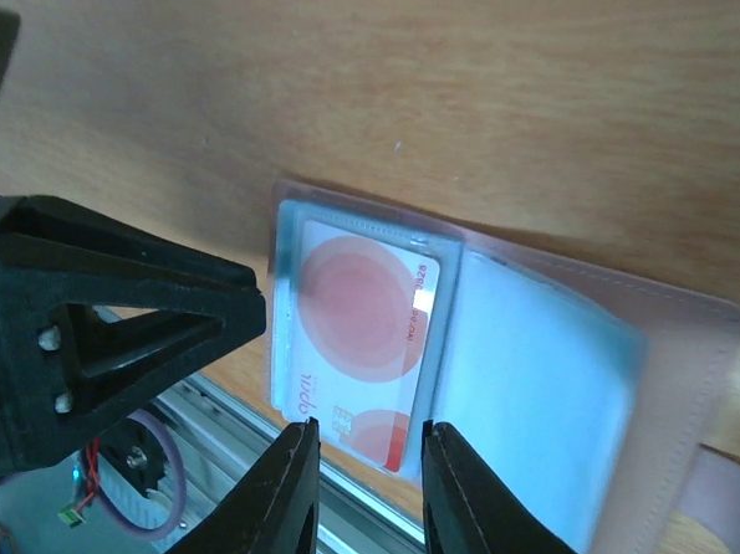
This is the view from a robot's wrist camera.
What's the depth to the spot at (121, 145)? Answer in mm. 264
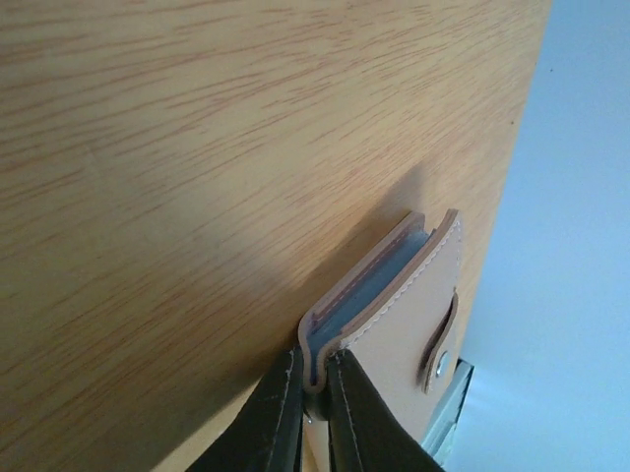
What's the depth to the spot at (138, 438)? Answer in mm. 71
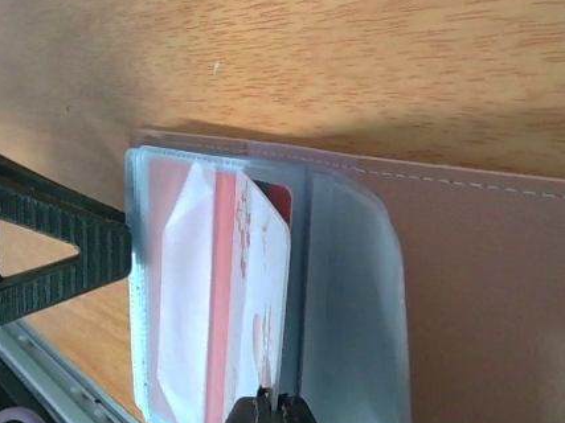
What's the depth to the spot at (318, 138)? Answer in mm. 126
